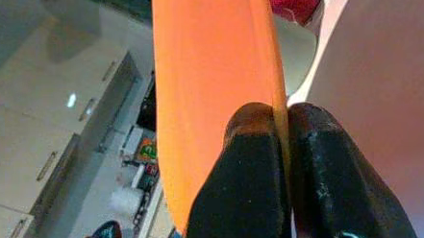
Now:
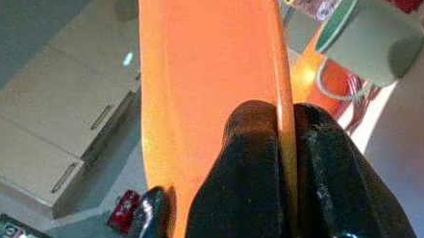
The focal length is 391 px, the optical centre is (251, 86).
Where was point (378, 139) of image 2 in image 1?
hidden
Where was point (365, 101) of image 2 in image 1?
hidden
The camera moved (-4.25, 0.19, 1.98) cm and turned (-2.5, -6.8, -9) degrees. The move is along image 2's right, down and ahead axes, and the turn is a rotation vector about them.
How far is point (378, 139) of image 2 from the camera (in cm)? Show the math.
Same point in image 1: hidden, so can't triangulate
Estimated depth ≈ 33.6 cm
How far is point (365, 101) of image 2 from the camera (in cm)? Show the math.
Same point in image 1: hidden, so can't triangulate
Estimated depth ≈ 41.3 cm
